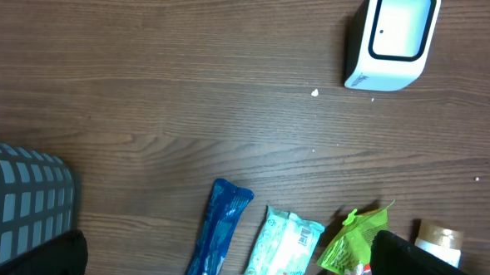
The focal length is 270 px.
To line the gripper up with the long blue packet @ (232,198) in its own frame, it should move 10 millimetres right and 154 millimetres down.
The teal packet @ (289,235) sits 304 millimetres from the gripper's fingertips.
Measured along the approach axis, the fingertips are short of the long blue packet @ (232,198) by 239 millimetres.
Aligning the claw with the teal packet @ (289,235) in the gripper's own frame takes 89 millimetres right and 198 millimetres down.
